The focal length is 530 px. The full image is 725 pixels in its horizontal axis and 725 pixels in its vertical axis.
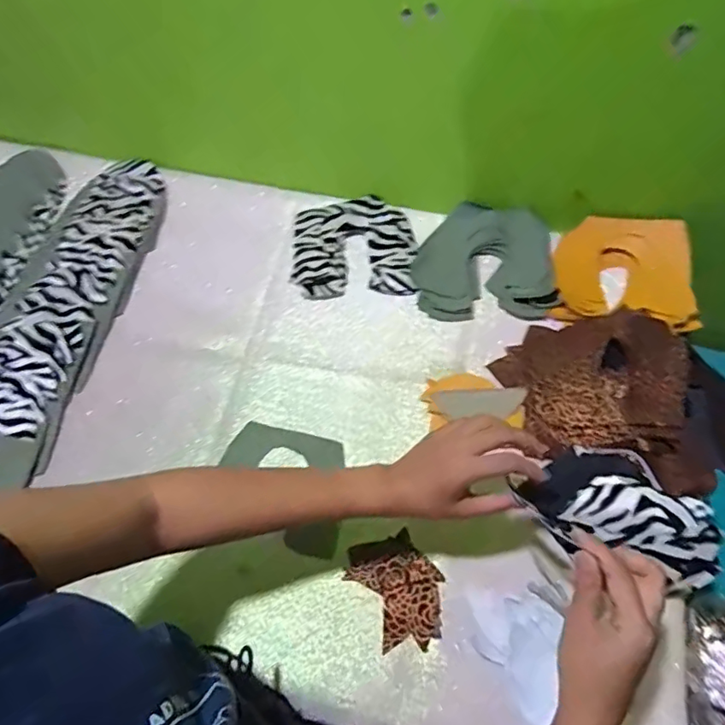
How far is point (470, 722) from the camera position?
0.48 m

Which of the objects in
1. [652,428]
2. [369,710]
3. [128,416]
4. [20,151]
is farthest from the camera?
[20,151]

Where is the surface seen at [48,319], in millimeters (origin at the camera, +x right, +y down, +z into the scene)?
(-394, -54, 665)

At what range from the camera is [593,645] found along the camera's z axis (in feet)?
1.15

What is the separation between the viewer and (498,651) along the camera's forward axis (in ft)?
1.64

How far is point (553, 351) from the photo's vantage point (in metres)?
0.64

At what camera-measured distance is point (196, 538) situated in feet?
1.32

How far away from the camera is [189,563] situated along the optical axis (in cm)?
54.2

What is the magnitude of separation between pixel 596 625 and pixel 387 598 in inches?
8.98

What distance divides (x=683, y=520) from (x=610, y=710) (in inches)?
8.90

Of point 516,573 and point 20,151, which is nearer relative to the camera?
point 516,573

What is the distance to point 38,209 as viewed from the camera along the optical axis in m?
0.74

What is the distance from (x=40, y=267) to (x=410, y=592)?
61.7 centimetres

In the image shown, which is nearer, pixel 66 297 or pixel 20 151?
pixel 66 297

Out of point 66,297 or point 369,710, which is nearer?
point 369,710

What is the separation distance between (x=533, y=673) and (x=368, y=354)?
1.218ft

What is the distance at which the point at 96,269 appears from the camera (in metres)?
0.70

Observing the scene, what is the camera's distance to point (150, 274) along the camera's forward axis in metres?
0.70

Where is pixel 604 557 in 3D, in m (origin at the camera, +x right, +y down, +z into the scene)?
(0.167, 0.134, 0.365)

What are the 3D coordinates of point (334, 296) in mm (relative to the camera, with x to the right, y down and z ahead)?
(-36, -86, 691)

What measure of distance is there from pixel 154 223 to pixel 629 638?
2.346 feet

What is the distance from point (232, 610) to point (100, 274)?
455mm

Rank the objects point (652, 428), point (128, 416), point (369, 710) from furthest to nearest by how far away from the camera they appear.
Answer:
point (128, 416) → point (652, 428) → point (369, 710)
